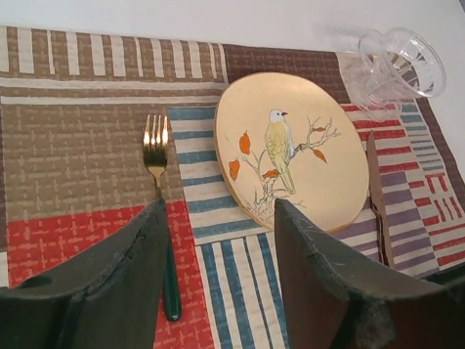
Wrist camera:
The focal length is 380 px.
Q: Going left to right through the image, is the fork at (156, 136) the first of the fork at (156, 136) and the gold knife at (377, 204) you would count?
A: yes
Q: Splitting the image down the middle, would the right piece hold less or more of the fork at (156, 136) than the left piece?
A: less
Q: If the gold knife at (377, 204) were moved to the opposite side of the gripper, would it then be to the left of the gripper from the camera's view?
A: yes
